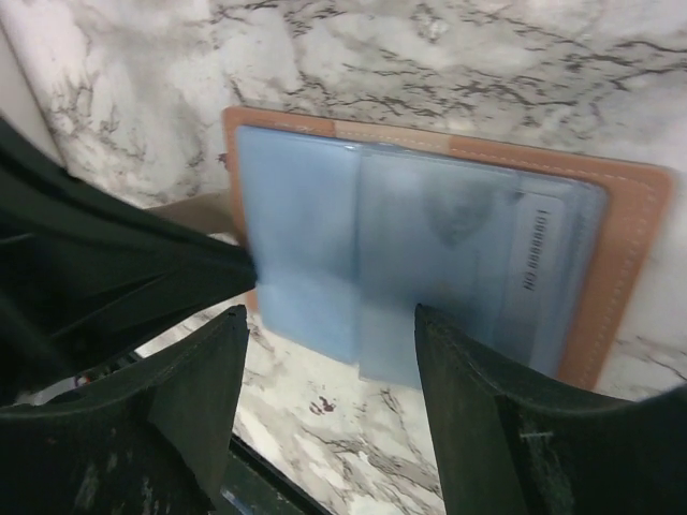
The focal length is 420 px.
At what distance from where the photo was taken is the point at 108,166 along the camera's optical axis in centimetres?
27.4

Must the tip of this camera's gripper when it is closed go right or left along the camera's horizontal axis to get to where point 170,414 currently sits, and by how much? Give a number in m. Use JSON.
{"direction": "left", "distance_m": 0.029}

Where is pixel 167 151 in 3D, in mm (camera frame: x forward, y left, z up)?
(227, 97, 59)

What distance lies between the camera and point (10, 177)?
0.129 meters

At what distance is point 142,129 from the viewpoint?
0.234 metres

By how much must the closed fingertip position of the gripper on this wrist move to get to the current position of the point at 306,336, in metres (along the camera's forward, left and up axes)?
(0.046, 0.013, -0.016)

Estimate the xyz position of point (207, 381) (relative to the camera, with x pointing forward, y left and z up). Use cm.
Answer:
(10.5, 3.5, -3.0)

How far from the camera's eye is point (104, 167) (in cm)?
27.8

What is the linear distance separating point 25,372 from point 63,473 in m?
0.123

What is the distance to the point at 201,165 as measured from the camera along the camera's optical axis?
21.4cm

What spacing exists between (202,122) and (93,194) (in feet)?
0.216

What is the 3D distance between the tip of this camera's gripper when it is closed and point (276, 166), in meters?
0.062

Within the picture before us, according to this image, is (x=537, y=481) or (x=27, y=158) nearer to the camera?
(x=537, y=481)

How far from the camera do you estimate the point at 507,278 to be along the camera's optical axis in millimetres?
123

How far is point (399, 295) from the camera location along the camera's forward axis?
15.1 cm

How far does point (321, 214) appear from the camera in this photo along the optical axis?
160 millimetres

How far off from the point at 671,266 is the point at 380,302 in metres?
0.089

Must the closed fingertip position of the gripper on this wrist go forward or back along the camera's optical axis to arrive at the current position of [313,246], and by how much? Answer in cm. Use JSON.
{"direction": "forward", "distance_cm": 1.9}

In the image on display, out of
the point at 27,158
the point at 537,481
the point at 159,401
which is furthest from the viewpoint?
the point at 27,158

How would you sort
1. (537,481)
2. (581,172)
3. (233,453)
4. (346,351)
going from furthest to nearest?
(233,453)
(346,351)
(581,172)
(537,481)

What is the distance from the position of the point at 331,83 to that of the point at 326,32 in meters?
0.016

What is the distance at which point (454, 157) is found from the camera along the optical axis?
0.132 metres

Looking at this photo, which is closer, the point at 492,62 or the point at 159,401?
the point at 159,401

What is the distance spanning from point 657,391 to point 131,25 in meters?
0.265

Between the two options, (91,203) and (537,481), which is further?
(91,203)

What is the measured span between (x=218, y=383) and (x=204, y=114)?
0.137 m

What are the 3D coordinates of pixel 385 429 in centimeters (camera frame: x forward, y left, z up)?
(20.4, -1.9, -8.2)
